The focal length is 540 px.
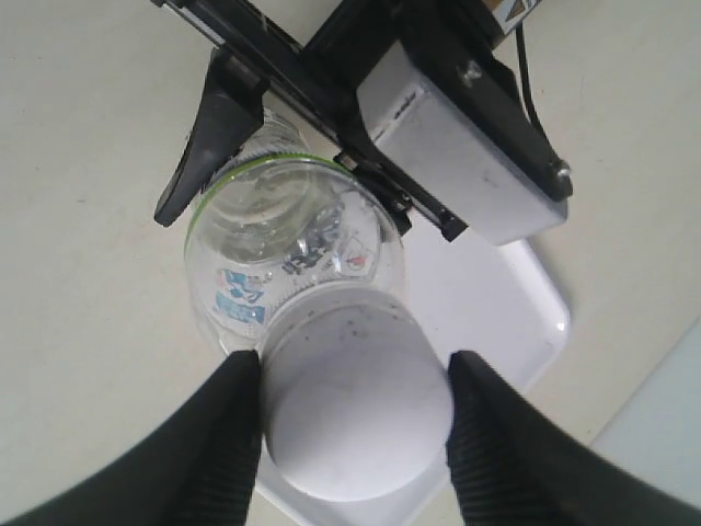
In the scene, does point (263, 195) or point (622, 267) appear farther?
point (622, 267)

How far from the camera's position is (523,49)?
36.9 centimetres

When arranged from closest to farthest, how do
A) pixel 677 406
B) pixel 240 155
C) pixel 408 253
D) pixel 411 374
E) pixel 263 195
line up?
pixel 411 374 < pixel 263 195 < pixel 240 155 < pixel 408 253 < pixel 677 406

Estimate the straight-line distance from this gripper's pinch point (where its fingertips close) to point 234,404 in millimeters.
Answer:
34

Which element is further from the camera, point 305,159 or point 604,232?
point 604,232

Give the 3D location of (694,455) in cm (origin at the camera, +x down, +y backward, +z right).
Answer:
(18.6, -47.0, 29.9)

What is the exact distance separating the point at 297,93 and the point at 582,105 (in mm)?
284

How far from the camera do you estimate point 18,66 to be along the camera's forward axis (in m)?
0.257

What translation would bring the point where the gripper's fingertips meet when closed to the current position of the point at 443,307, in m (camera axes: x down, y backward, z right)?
(0.016, -0.278, 0.068)

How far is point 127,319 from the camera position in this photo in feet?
1.019

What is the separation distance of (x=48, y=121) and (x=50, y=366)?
13.2 centimetres

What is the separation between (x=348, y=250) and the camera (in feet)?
0.513

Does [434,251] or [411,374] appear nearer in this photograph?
[411,374]

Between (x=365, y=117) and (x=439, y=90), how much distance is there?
22mm

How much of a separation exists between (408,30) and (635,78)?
363 mm

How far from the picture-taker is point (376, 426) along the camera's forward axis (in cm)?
8.5

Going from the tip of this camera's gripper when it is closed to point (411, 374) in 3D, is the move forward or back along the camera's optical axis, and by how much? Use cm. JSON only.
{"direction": "back", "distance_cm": 2.0}

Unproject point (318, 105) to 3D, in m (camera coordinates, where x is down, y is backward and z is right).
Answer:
(-0.051, -0.206, -0.012)

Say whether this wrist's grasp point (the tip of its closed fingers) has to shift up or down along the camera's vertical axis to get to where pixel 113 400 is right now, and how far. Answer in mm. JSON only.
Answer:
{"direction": "down", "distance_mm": 60}

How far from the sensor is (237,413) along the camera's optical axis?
0.311 feet

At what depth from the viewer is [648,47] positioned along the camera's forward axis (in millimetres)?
427

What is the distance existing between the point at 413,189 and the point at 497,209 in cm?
7.7

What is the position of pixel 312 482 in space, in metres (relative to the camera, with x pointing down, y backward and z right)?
(0.031, -0.070, -0.005)

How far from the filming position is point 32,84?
0.261 metres

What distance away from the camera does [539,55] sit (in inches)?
15.07

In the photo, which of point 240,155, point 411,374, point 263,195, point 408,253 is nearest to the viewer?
point 411,374

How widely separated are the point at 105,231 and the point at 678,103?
450 millimetres
